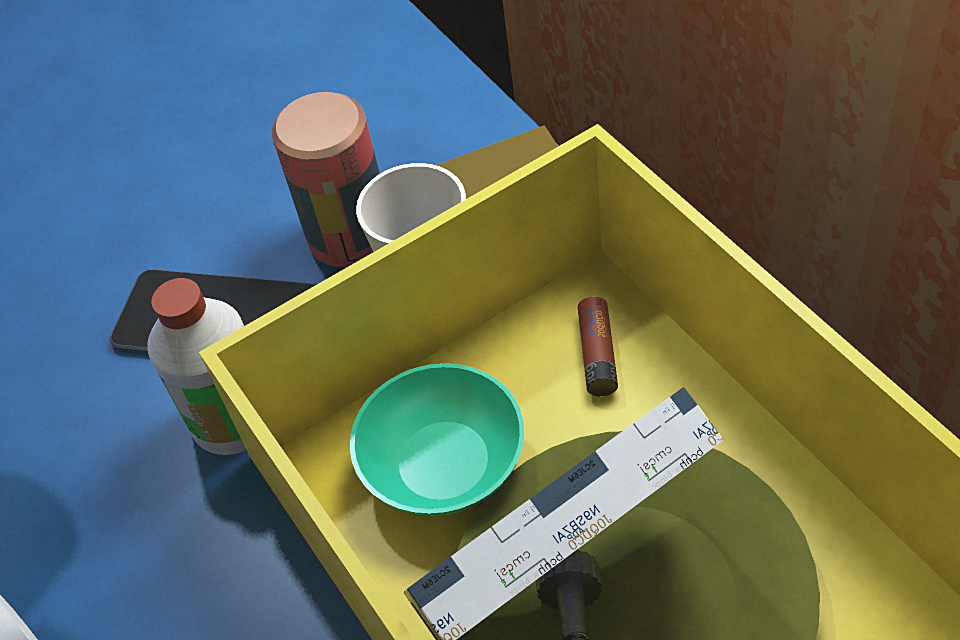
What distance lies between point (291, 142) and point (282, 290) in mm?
123

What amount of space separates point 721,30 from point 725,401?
1.848 ft

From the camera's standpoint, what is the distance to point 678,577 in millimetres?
753

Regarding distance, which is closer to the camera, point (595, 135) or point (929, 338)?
point (595, 135)

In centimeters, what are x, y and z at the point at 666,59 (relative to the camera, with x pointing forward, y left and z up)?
(139.4, -20.7, 28.9)

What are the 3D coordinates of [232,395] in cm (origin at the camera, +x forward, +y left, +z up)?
(73.3, 14.4, -4.4)

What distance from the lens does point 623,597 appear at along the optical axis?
75.0cm

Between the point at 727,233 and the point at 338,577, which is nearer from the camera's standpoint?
the point at 338,577

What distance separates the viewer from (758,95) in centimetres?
126.8

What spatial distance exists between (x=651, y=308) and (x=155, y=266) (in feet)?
1.248

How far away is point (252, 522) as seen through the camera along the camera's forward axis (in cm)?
81.8

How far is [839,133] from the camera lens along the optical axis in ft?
3.871

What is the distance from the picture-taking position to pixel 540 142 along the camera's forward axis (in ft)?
3.141

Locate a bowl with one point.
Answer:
(437,439)

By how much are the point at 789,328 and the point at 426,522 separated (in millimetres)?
256

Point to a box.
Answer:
(562, 517)

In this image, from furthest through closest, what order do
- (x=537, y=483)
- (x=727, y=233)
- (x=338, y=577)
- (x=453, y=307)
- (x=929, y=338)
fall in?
(x=727, y=233) → (x=929, y=338) → (x=453, y=307) → (x=537, y=483) → (x=338, y=577)

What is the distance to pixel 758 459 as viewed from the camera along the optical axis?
0.801 m

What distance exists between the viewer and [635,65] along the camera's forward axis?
1.464 m
